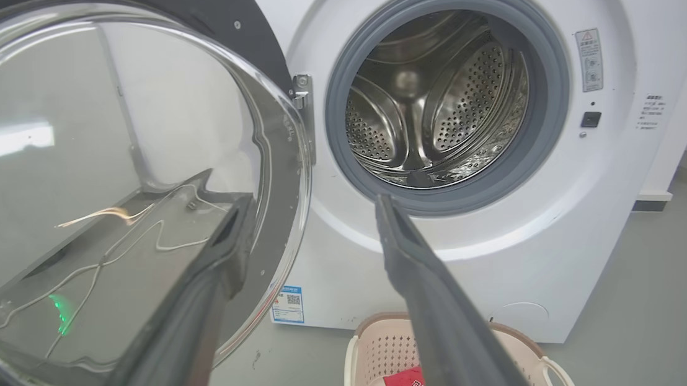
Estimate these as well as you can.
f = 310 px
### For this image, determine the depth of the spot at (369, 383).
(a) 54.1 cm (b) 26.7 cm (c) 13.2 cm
(a) 54.1 cm

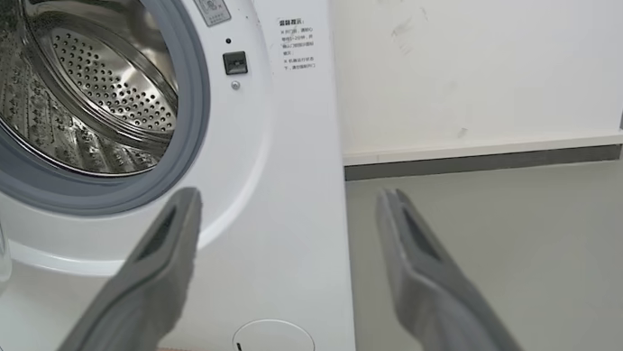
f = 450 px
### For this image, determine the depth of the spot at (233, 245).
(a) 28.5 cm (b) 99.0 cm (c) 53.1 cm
(c) 53.1 cm

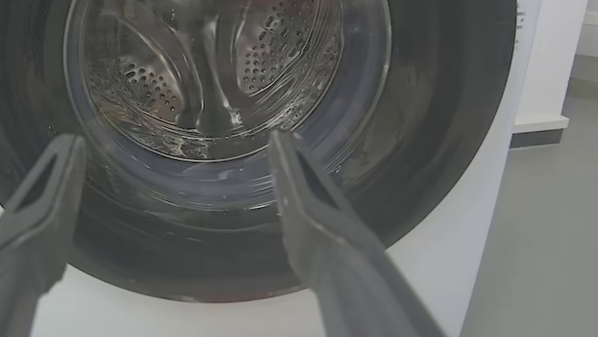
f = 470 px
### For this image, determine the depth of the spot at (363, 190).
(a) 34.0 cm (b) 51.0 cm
(b) 51.0 cm

